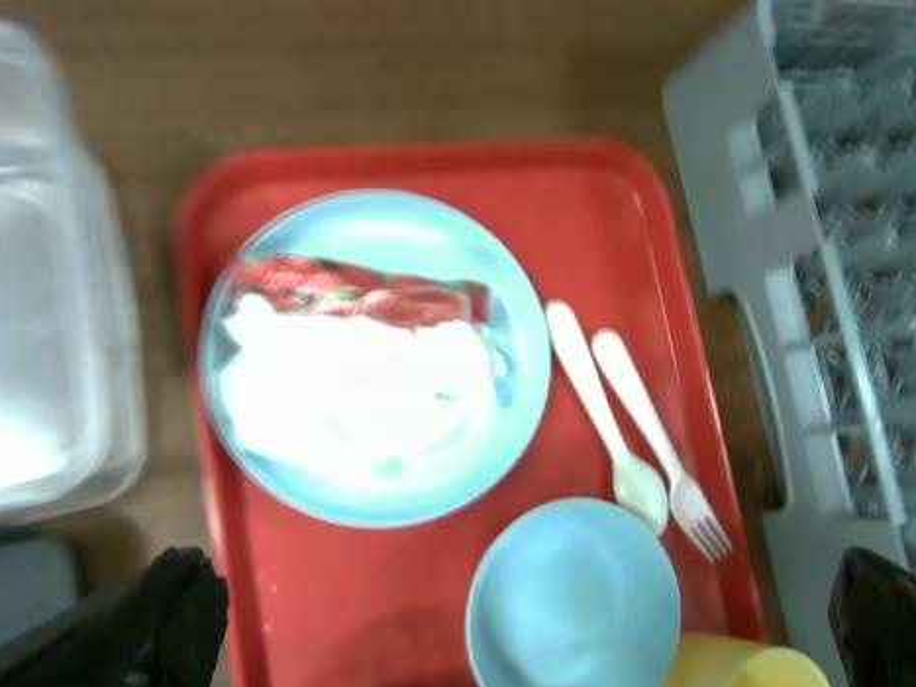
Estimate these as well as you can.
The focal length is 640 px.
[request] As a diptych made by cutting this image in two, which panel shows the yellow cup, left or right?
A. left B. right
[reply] B.
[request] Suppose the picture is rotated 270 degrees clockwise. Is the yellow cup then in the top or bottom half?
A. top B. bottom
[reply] A.
